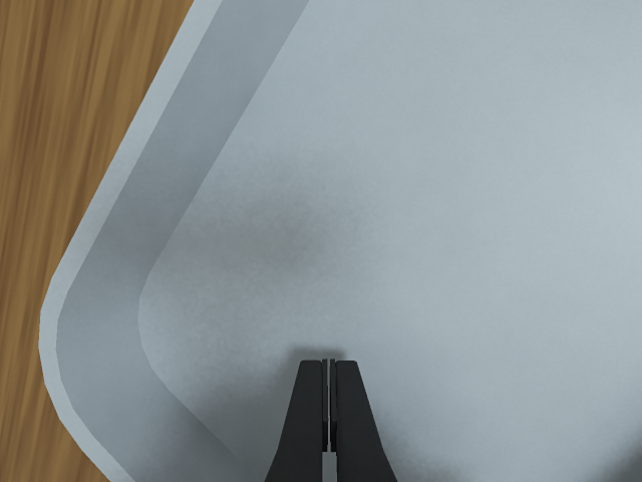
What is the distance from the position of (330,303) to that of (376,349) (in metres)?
0.02

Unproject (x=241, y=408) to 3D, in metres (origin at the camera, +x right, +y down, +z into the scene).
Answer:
(-0.029, 0.060, 0.162)

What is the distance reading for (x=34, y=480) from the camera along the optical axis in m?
0.21

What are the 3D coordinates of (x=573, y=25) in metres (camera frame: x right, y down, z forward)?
(0.066, -0.056, 0.117)

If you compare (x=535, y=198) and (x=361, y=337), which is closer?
(x=535, y=198)

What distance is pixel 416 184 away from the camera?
0.13 metres

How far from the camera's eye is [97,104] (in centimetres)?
17.5

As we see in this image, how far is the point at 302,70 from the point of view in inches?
5.63

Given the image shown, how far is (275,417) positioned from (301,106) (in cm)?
10.6

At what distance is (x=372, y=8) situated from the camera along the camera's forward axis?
0.440 feet

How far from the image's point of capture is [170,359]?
0.559 feet

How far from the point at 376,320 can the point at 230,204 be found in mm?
64

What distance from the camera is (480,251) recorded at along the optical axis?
0.425 ft

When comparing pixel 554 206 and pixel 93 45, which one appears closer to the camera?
pixel 554 206

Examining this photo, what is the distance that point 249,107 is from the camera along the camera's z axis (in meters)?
0.15

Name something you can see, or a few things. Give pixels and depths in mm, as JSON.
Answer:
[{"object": "tray", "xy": [367, 243], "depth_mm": 141}]

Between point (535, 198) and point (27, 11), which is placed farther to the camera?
point (27, 11)

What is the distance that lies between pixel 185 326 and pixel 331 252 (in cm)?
6.5
